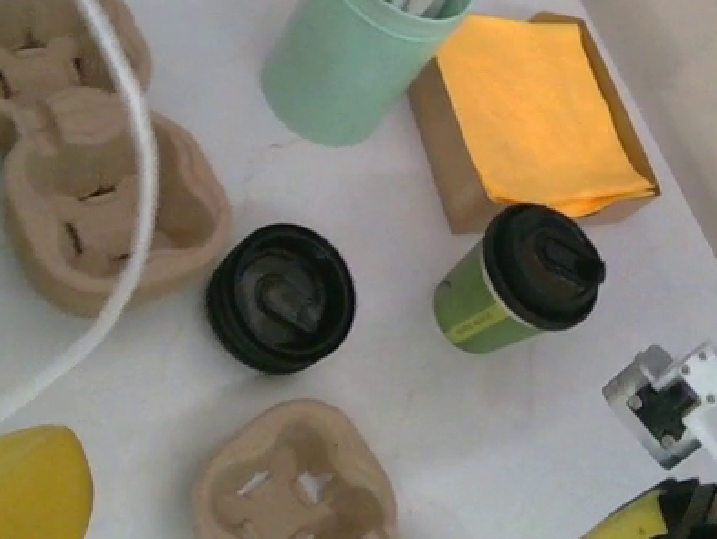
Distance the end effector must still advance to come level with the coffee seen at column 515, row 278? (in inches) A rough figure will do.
Still 12 inches.
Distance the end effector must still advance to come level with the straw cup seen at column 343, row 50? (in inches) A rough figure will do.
Still 16 inches.
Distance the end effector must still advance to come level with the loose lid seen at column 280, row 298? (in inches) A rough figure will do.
Still 12 inches.
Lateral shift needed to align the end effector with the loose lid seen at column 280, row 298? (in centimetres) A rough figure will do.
Something like 10 centimetres left.
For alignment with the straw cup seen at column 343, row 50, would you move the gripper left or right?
Left for the straw cup seen at column 343, row 50.
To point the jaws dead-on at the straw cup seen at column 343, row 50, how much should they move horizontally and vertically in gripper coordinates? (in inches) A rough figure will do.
Move the gripper 3 inches left and 2 inches down.
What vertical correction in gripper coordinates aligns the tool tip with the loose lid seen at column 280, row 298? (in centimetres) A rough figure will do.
For the arm to point straight at the loose lid seen at column 280, row 298, its up/down shift in the tool frame is 19 centimetres down.
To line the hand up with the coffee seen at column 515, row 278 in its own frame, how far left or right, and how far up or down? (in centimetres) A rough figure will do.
The sideways and vertical offset from the gripper's axis to the coffee seen at column 515, row 278 is 5 centimetres right and 17 centimetres down.
